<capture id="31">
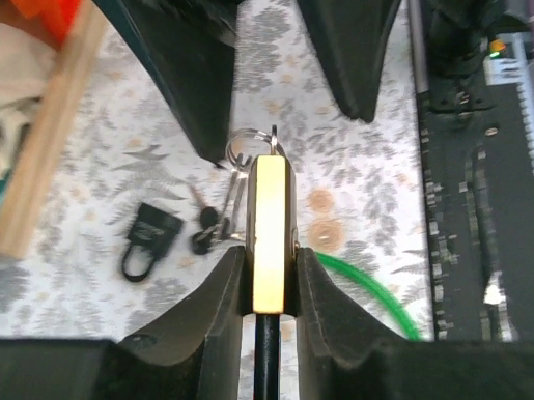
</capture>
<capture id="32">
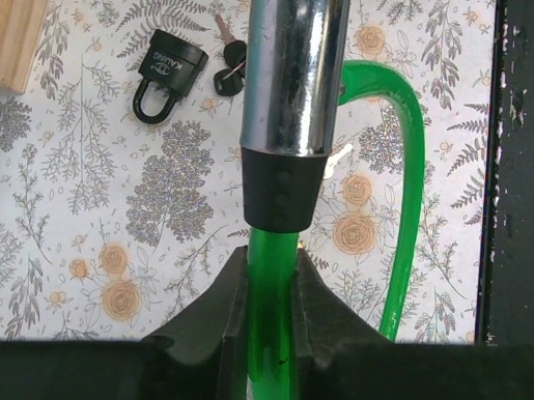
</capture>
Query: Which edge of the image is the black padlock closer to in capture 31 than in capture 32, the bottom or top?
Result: Bottom
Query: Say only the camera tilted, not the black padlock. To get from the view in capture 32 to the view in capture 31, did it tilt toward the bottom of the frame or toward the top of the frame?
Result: Toward the top of the frame
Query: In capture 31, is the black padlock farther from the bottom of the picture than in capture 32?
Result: No
